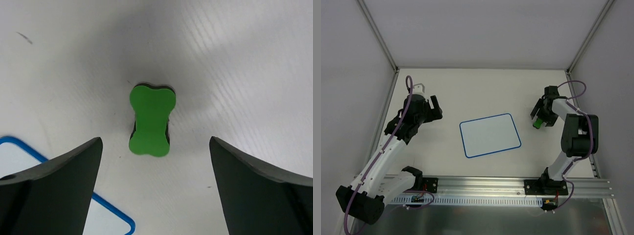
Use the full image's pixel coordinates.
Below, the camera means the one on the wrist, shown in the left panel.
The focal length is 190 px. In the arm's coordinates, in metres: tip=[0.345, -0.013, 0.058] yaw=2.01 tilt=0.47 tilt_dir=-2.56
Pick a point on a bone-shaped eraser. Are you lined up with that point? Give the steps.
Bone-shaped eraser: at (152, 120)
Where the gripper would land: (158, 125)
Error right in the image ≈ -0.005 m
Error up in the image ≈ 0.005 m
Image right, in the arm's axes = (cos(yaw), sin(yaw)) = (cos(2.01), sin(2.01)) = (-0.425, 0.905)
Image up, in the arm's axes = (-sin(yaw), cos(yaw)) = (-0.905, -0.425)
Move = error right × image right + error up × image up = -0.005 × (-0.425, 0.905) + 0.005 × (-0.905, -0.425) = (-0.002, -0.007) m
Goal = tip + move = (0.345, -0.013) + (-0.002, -0.007) = (0.343, -0.020) m
Distance to move = √((-0.002)² + (-0.007)²) = 0.007 m
Lined up (within 0.02 m)? 0.007 < 0.02, so yes
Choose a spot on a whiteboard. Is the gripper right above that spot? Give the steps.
Whiteboard: at (14, 157)
Where the gripper would land: (158, 125)
Error right in the image ≈ -0.175 m
Error up in the image ≈ -0.056 m
Image right, in the arm's axes = (cos(yaw), sin(yaw)) = (cos(2.01), sin(2.01)) = (-0.425, 0.905)
Image up, in the arm's axes = (-sin(yaw), cos(yaw)) = (-0.905, -0.425)
Move = error right × image right + error up × image up = -0.175 × (-0.425, 0.905) + (-0.056) × (-0.905, -0.425) = (0.125, -0.135) m
Goal = tip + move = (0.345, -0.013) + (0.125, -0.135) = (0.470, -0.148) m
Distance to move = √(0.125² + (-0.135)²) = 0.184 m
Lined up (within 0.02 m)? 0.184 ≥ 0.02, so no
